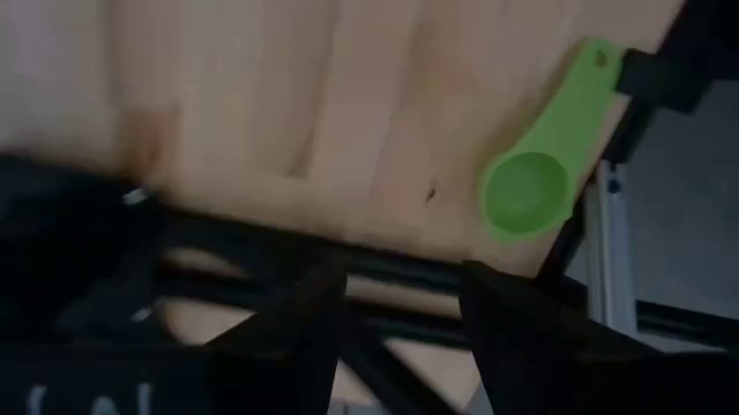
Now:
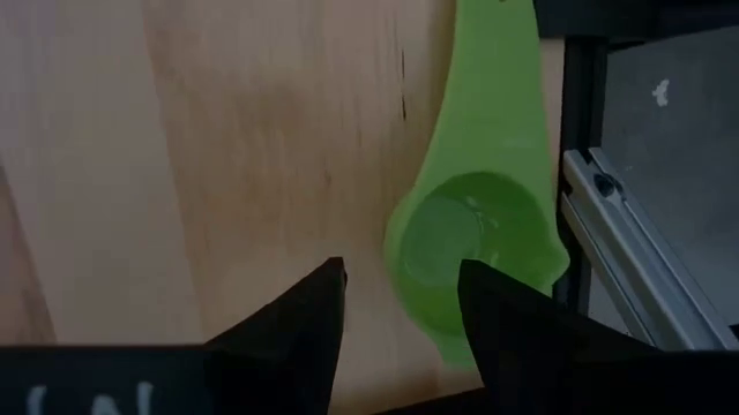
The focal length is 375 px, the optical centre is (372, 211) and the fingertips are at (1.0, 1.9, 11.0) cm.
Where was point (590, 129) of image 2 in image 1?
[624, 152]
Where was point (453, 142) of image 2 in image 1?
[538, 136]
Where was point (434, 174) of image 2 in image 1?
[523, 147]
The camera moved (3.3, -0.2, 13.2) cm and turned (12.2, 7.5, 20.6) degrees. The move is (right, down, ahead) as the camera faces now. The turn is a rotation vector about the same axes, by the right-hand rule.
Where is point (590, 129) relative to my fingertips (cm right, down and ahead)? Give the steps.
Match in image 1: (624, 152)
Lens distortion: small
With the camera's turn undone = (624, 152) rotated by (-12.2, -7.5, -20.6) degrees = (534, 164)
Parallax in x = 534 - 590 = -56 px
Pixels from centre = 534 - 372 = 162 px
Depth = (focal length * move right - pixels from centre * move ahead) / parallax = (375 * 3.3 - 162 * 13.2) / (-56) = (1237.5 - 2138.4) / (-56) = -900.9 / (-56) = 16.1 cm
Right of the camera: about 9.5 cm
Down from the camera: about -3.6 cm
Offset = (right, down, depth) - fingertips = (9.5, -3.6, 16.1) - (1.0, 1.9, 11.0) = (8.5, -5.5, 5.1) cm
Between the fingers? no
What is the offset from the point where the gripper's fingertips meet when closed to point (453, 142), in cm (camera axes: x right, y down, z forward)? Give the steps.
Match in image 1: (538, 136)
Lens distortion: small, but the shift is too small to rely on once the turn is undone
Depth by eye: about 12.6 cm
Right of the camera = (x - centre x) * depth / focal length = (453 - 372) * 12.6 / 375 = 2.7 cm
Down from the camera = (y - centre y) * depth / focal length = (142 - 211) * 12.6 / 375 = -2.3 cm
Offset = (right, down, depth) - fingertips = (2.7, -2.3, 12.6) - (1.0, 1.9, 11.0) = (1.7, -4.2, 1.6) cm
Between the fingers? no
